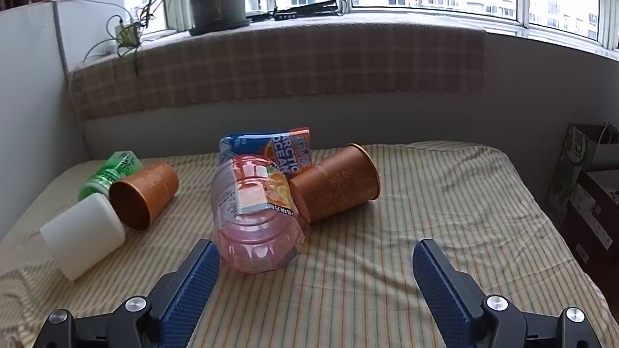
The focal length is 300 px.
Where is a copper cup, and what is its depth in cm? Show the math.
Position in the image: (342, 182)
Opposite edges: (325, 160), (344, 209)
Span in pixels = √((344 − 325)² + (209 − 160)²) = 53 px
True span ≈ 5.6 cm
Depth = focal length × true span ÷ span in pixels = 300 × 5.6 ÷ 53 = 31.7 cm
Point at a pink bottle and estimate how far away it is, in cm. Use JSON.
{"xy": [258, 235], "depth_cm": 24.7}
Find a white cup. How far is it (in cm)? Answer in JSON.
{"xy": [88, 231], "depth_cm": 24.5}
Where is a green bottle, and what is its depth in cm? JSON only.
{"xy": [123, 163], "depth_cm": 37.4}
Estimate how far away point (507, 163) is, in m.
0.392
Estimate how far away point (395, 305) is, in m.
0.224
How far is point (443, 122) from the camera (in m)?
0.546
